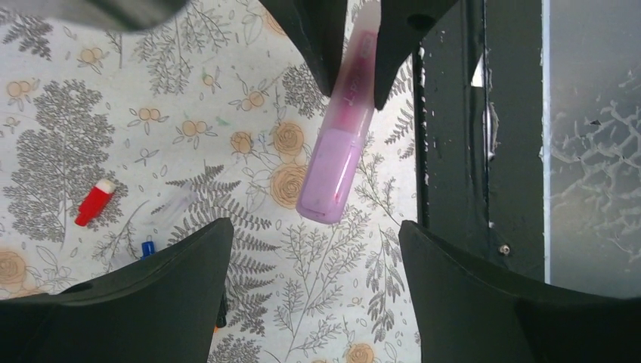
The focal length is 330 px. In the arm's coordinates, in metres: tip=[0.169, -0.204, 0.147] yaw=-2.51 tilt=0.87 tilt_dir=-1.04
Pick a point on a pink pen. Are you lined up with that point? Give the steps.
Pink pen: pixel (337, 153)
Where the gripper would land, going straight down: (315, 223)
Error right in the picture ≈ 0.011 m
Error up in the picture ≈ 0.034 m
Picture right, in the arm's axes = (cos(yaw), sin(yaw)) = (cos(-2.51), sin(-2.51)) = (-0.807, -0.590)
Picture up, in the arm's axes = (-sin(yaw), cos(yaw)) = (0.590, -0.807)
Move = error right · picture right + error up · picture up = 0.011 · (-0.807, -0.590) + 0.034 · (0.590, -0.807) = (0.011, -0.034) m
New position = tip + move = (0.169, -0.204) + (0.011, -0.034) = (0.180, -0.238) m
Length of the move = √(0.011² + (-0.034)²) = 0.036 m
Lined up (within 0.02 m)? 0.036 ≥ 0.02, so no
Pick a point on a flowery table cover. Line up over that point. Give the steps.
Flowery table cover: pixel (183, 102)
Where the gripper would land, going straight down: (315, 223)
Error right in the picture ≈ -0.096 m
Error up in the picture ≈ 0.085 m
Picture right, in the arm's axes = (cos(yaw), sin(yaw)) = (cos(-2.51), sin(-2.51)) = (-0.807, -0.590)
Picture up, in the arm's axes = (-sin(yaw), cos(yaw)) = (0.590, -0.807)
Move = error right · picture right + error up · picture up = -0.096 · (-0.807, -0.590) + 0.085 · (0.590, -0.807) = (0.128, -0.012) m
New position = tip + move = (0.169, -0.204) + (0.128, -0.012) = (0.297, -0.216) m
Length of the move = √(0.128² + (-0.012)²) = 0.129 m
Lined up to begin with (within 0.02 m)? 0.129 ≥ 0.02, so no
